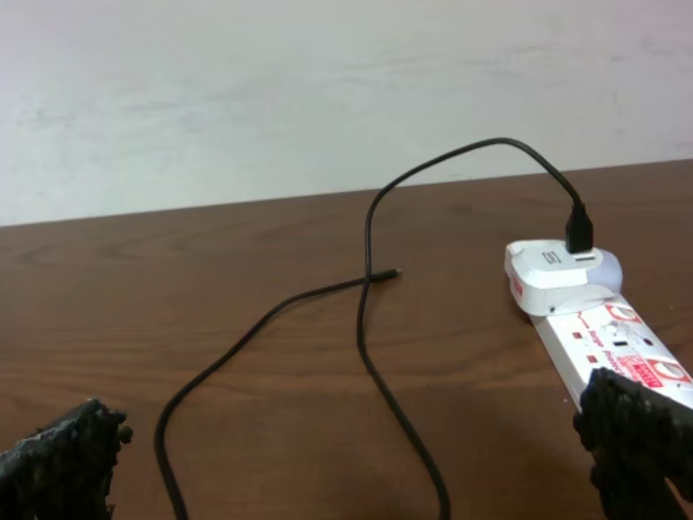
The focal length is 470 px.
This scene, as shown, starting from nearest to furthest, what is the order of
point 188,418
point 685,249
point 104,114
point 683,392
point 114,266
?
point 683,392 < point 188,418 < point 685,249 < point 114,266 < point 104,114

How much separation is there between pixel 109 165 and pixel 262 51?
0.838 feet

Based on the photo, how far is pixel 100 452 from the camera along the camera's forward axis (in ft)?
0.289

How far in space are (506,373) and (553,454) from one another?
6.5 centimetres

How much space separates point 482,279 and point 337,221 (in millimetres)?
194

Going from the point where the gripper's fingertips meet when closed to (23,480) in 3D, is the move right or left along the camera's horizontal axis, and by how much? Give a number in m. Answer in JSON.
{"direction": "left", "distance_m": 0.044}

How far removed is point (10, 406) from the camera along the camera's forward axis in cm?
34.1

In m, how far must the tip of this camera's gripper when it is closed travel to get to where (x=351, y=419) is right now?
0.217

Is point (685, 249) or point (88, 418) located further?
point (685, 249)

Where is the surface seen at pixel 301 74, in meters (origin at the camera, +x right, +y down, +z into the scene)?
(-0.053, -0.217, 0.545)

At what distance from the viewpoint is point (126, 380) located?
0.354 m

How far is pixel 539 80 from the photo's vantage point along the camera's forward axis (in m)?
0.545

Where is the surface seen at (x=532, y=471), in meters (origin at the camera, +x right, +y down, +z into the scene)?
(0.101, 0.115, 0.258)

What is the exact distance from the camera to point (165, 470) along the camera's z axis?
28.2 cm

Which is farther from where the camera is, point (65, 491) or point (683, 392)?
point (683, 392)

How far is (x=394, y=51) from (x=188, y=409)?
0.433 meters

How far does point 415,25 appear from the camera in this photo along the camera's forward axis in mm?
518

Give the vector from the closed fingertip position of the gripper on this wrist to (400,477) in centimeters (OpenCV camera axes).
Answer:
(3.4, 8.7, 16.8)

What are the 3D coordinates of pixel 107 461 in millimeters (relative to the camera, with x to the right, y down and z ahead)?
(-47, 40, 91)

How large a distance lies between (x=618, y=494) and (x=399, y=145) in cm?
53.2

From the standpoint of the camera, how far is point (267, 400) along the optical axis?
0.322 meters

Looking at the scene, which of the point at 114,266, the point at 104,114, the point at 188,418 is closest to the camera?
the point at 188,418

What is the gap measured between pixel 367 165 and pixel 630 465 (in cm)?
54.1

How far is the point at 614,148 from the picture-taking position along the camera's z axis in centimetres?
58.2

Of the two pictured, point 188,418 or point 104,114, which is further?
point 104,114

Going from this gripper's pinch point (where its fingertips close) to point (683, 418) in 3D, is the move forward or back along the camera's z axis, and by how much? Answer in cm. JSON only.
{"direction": "back", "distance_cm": 2.3}

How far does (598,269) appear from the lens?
323mm
